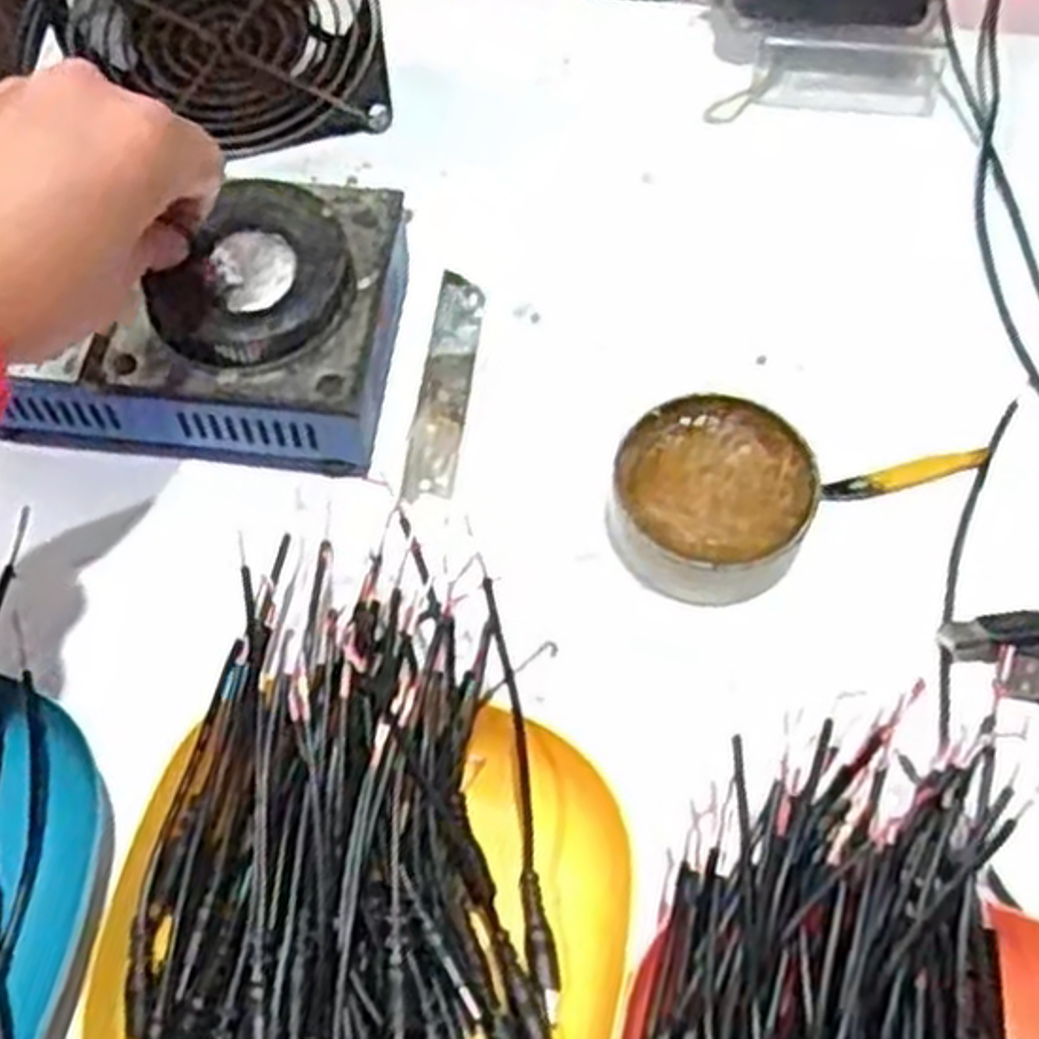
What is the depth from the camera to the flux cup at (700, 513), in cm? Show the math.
Opposite edges: (607, 499), (821, 499)
True span across the line of sight ≈ 7.0 cm
Span in pixels = 821 - 607 = 214 px
Focal length ≈ 1320 px
Depth = focal length × true span / span in pixels = 1320 × 7.0 / 214 = 43.2 cm
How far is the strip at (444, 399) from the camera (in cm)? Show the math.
Opposite edges: (463, 276), (421, 497)
True span across the line of sight ≈ 8.1 cm
Span in pixels = √((463 - 421)² + (497 - 276)²) = 225 px
Depth = focal length × true span / span in pixels = 1320 × 8.1 / 225 = 47.5 cm
